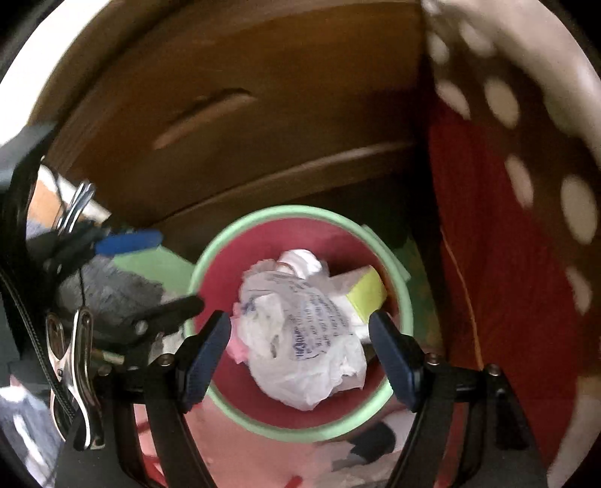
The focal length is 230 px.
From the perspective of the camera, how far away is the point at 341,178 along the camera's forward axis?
249 mm

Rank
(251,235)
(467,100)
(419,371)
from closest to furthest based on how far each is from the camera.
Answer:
(419,371)
(467,100)
(251,235)

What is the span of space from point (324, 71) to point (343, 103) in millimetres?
35

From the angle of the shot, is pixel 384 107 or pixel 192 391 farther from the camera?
pixel 384 107

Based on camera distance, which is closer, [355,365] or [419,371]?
[419,371]

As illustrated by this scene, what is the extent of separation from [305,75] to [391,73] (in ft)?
0.232

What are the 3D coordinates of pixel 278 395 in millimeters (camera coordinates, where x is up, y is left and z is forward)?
(-156, 23, 214)

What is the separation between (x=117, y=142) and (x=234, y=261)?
20.4cm

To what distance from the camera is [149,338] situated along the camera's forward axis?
8.8 centimetres

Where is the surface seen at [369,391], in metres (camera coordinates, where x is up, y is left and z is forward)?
(-0.132, -0.066, 0.181)

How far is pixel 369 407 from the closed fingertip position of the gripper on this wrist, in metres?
0.116

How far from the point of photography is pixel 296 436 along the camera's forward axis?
15.8cm

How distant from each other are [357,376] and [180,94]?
29.2 centimetres

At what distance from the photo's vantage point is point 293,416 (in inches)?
7.66

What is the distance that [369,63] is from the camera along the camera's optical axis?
0.126 m

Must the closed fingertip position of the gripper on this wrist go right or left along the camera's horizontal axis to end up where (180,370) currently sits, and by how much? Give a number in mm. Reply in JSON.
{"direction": "left", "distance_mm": 43}

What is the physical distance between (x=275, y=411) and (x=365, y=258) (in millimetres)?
196

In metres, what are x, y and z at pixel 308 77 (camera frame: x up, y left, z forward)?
(0.132, -0.007, 0.138)

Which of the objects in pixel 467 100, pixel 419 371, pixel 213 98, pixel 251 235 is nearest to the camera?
pixel 419 371

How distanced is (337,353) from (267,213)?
0.543 ft

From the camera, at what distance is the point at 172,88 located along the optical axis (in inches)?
4.80

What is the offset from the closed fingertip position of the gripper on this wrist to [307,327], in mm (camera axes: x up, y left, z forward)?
(-37, -6, 85)

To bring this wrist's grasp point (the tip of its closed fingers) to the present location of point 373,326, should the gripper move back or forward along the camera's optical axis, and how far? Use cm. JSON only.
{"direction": "back", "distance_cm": 2.3}

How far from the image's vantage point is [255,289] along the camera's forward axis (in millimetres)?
260

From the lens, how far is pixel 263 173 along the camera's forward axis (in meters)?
0.232

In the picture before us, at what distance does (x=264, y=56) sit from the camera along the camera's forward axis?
117 mm

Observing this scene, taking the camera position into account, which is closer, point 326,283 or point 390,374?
point 390,374
